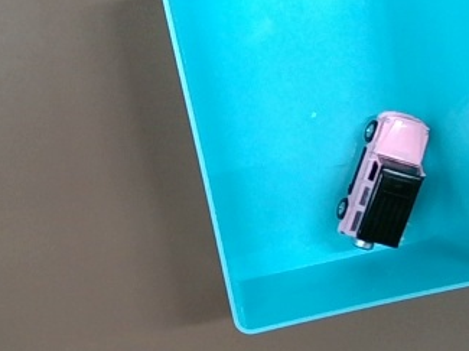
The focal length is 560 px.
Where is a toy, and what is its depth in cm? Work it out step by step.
Location: (375, 208)
Edge pixels: (355, 170), (417, 193)
Span in pixels = √((417 − 355)² + (193 − 170)²) = 66 px
True span ≈ 6.0 cm
Distance = focal length × true span / span in pixels = 560 × 6.0 / 66 = 50.9 cm
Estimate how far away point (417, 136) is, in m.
0.518
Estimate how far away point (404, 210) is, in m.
0.514
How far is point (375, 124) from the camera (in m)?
0.536
